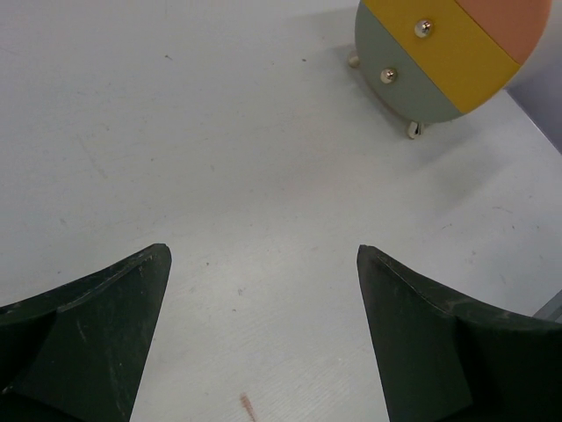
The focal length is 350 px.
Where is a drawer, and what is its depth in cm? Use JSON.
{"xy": [413, 96], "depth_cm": 48.0}
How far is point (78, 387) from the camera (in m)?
0.084
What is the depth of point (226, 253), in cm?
37.4
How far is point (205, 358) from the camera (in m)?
0.325
